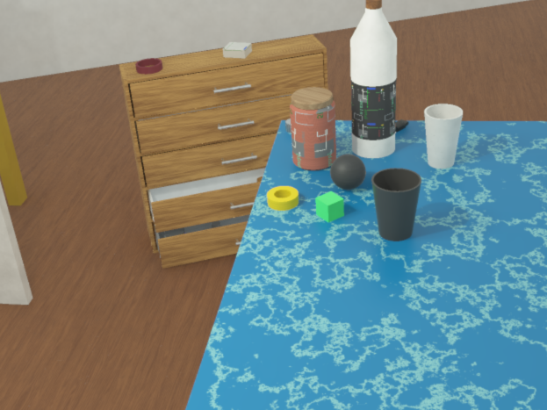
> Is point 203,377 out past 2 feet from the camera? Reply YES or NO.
YES
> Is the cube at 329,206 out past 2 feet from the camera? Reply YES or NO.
YES
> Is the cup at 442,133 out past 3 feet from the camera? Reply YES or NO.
YES
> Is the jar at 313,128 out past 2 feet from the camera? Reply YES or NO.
YES
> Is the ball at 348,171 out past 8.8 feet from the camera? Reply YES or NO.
NO
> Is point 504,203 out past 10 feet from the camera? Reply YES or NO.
NO
